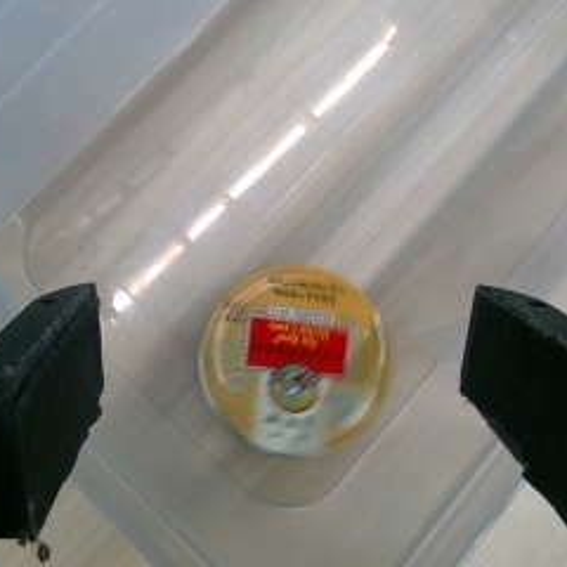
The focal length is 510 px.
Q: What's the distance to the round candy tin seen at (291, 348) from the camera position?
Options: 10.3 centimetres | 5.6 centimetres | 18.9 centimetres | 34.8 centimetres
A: 18.9 centimetres
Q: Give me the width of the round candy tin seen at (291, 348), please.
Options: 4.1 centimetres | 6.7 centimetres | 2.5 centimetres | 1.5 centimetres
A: 6.7 centimetres
